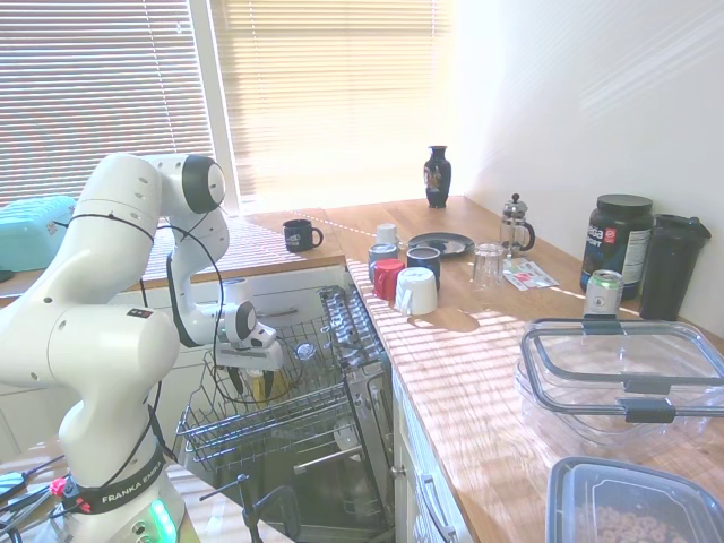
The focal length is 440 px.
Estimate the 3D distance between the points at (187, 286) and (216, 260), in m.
0.107
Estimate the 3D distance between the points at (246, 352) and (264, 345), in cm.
8.0
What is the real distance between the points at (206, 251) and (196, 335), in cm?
22.8
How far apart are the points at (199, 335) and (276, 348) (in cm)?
21.7
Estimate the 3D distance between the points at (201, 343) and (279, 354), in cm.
21.8
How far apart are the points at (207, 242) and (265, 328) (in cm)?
35.2
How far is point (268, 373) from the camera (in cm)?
120.2
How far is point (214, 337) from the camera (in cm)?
102.9
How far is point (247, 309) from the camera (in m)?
1.047
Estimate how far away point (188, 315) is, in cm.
100.9
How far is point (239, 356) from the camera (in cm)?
118.9
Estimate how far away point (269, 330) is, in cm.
116.5
